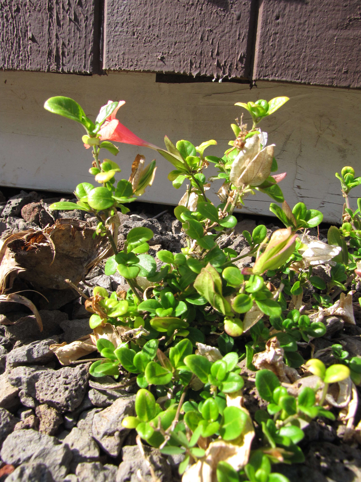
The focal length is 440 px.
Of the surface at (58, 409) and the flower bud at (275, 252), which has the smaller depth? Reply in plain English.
The flower bud at (275, 252) is in front.

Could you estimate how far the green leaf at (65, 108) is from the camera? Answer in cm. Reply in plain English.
25 centimeters, roughly.

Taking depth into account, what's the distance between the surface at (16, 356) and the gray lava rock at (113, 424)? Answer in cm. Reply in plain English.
Just about 10 centimeters.

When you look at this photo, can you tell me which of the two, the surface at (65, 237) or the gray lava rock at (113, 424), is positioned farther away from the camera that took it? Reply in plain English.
Looks like the surface at (65, 237).

